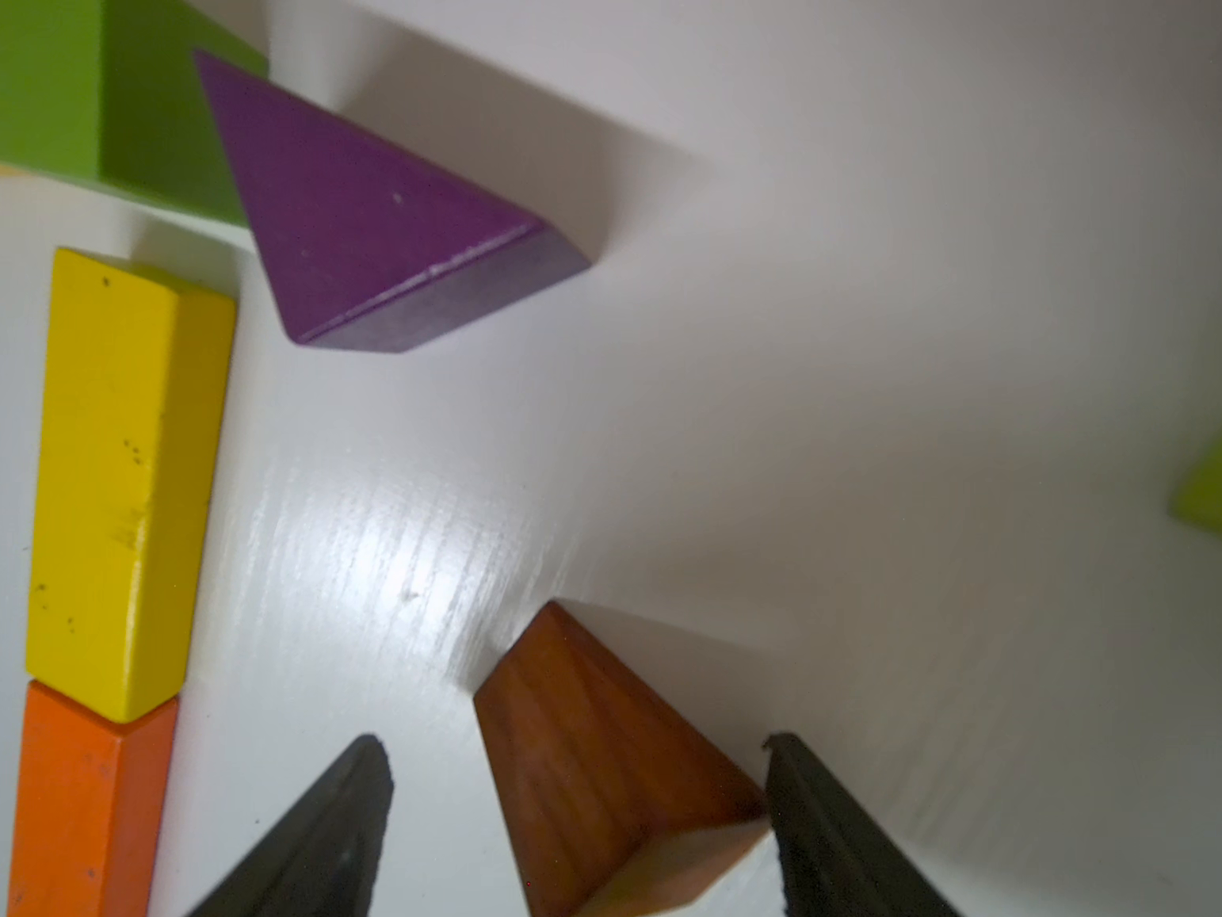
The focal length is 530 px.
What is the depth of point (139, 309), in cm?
10.0
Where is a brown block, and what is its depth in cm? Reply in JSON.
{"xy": [633, 814], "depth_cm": 8.1}
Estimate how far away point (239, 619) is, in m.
0.12
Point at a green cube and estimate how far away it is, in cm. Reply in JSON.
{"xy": [74, 90], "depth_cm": 7.9}
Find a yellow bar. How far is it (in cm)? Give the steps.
Pixel: (142, 331)
Endpoints: (87, 707), (147, 268)
Size in the image = sqrt((147 - 87)^2 + (707 - 268)^2) = 443 px
Physical size: about 9.2 cm
Distance from the camera = focal length * physical size / size in the image = 530 * 9.2 / 443 = 11.0 cm
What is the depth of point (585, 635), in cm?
10.5
